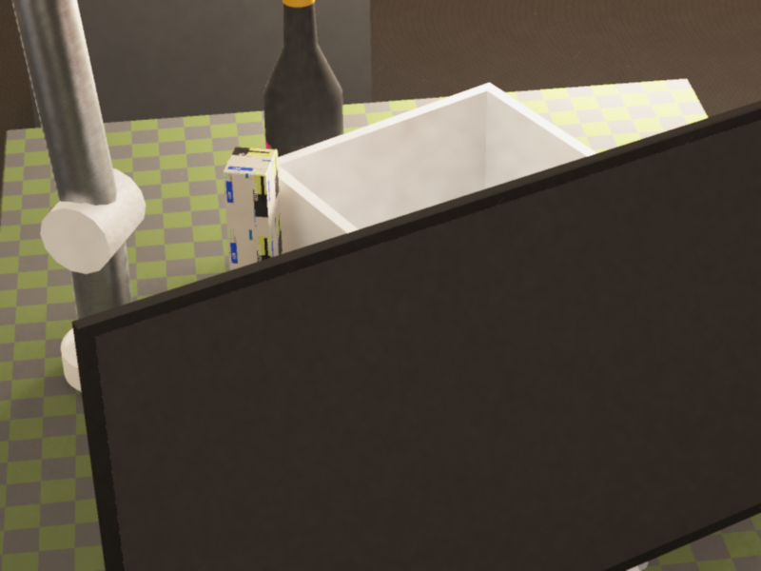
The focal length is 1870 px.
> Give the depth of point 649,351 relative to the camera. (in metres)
1.24
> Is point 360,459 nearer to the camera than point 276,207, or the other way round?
point 360,459
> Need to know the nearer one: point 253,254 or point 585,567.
point 585,567
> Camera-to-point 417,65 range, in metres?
3.48
